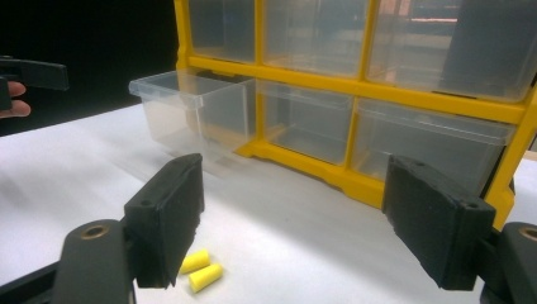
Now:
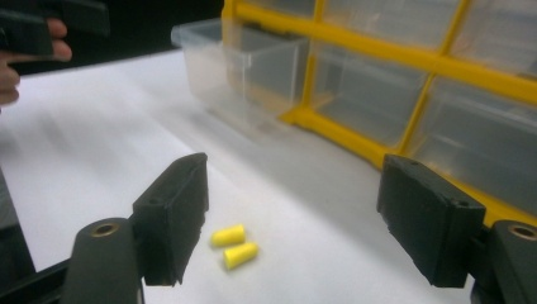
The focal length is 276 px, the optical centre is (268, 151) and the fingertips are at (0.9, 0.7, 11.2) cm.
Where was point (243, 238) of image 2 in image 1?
[208, 262]
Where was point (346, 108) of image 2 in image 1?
[296, 136]
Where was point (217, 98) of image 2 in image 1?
[178, 141]
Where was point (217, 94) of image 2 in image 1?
[178, 137]
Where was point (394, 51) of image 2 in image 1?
[324, 81]
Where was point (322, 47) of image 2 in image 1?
[266, 85]
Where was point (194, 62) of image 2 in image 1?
[153, 110]
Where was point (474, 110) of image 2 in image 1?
[394, 122]
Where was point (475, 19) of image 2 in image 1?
[383, 52]
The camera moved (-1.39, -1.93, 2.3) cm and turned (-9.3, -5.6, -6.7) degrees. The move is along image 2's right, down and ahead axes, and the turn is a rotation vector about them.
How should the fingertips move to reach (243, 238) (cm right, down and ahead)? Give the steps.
In image 1: (208, 262)
Lens distortion: small
Without the rotation = (208, 262) rotated by (9.3, 5.6, 6.7) degrees = (229, 206)
Parallax in y = 206 − 238 = -32 px
Pixels from centre = 206 − 151 = 55 px
Depth = (focal length × move down − pixels from centre × move ahead) ÷ parallax = (276 × (-1.93) − 55 × 2.3) ÷ (-32) = (-532.68 − 126.5) ÷ (-32) = -659.18 ÷ (-32) = 20.6 cm
Right of the camera = (x − centre x) × depth ÷ focal length = (243 − 268) × 20.6 ÷ 276 = -1.9 cm
Down from the camera = (y − centre y) × depth ÷ focal length = (238 − 151) × 20.6 ÷ 276 = 6.5 cm
Offset = (right, down, depth) − fingertips = (-1.9, 6.5, 20.6) − (0.9, 0.7, 11.2) = (-2.8, 5.8, 9.4) cm
Between the fingers? no
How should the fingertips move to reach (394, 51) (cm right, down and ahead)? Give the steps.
In image 1: (324, 81)
Lens distortion: small
Without the rotation = (324, 81) rotated by (9.3, 5.6, 6.7) degrees = (368, 38)
Parallax in x = 368 − 394 = -26 px
Pixels from centre = 368 − 268 = 100 px
Depth = (focal length × move right − pixels from centre × move ahead) ÷ parallax = (276 × (-1.39) − 100 × 2.3) ÷ (-26) = (-383.64 − 230) ÷ (-26) = -613.64 ÷ (-26) = 23.6 cm
Right of the camera ≈ 10.9 cm
Down from the camera ≈ -8.7 cm
Offset = (right, down, depth) − fingertips = (10.9, -8.7, 23.6) − (0.9, 0.7, 11.2) = (10.0, -9.4, 12.4) cm
Between the fingers? no
